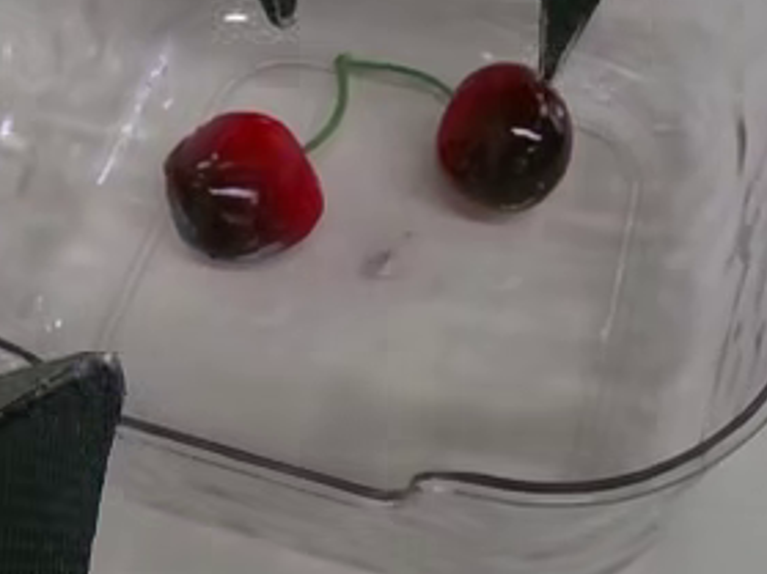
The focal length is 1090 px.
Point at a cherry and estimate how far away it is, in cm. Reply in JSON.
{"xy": [243, 185], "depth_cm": 23.6}
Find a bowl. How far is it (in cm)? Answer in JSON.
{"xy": [446, 396], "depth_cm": 23.5}
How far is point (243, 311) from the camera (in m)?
0.243
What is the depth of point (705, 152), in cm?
26.8
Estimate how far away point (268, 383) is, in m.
0.235
